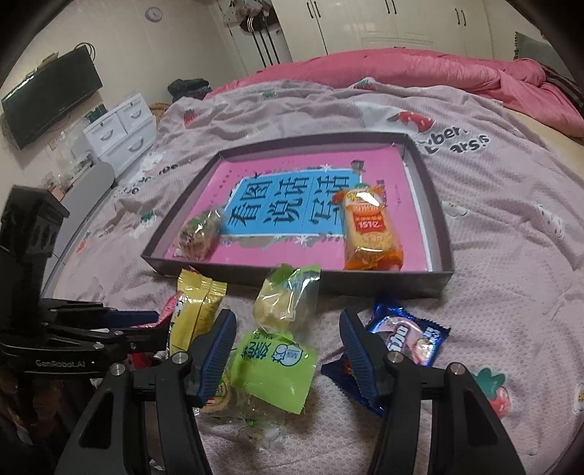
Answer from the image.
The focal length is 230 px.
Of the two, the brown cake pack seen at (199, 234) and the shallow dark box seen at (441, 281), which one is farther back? The brown cake pack
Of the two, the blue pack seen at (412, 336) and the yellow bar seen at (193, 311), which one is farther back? The yellow bar
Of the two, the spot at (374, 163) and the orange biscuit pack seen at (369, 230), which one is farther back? The spot at (374, 163)
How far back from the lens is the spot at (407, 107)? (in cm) About 32.0 cm
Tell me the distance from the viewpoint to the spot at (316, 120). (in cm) About 37.3 cm
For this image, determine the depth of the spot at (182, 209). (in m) About 0.277 m
